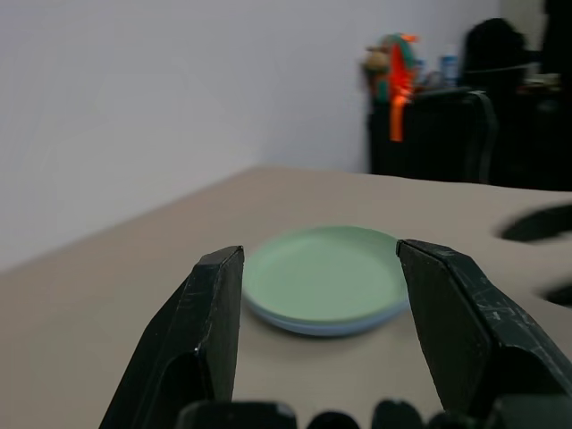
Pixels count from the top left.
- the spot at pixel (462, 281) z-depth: 71 mm
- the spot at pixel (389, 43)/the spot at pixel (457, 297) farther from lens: the spot at pixel (389, 43)
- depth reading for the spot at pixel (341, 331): 296 mm
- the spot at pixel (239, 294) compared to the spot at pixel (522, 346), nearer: the spot at pixel (522, 346)
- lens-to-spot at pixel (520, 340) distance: 60 mm
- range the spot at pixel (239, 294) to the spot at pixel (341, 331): 222 mm
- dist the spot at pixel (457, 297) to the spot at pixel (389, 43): 1093 mm
